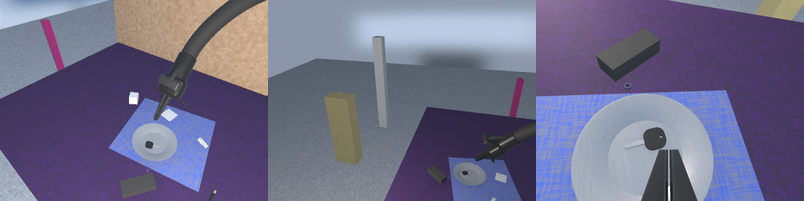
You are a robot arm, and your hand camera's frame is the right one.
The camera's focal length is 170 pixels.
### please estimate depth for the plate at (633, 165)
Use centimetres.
20.0

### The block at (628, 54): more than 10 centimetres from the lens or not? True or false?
True.

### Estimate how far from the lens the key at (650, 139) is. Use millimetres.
215

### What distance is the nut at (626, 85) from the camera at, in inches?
10.3

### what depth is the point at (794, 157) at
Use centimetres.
23.4

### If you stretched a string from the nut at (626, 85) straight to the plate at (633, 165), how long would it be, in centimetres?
12.0

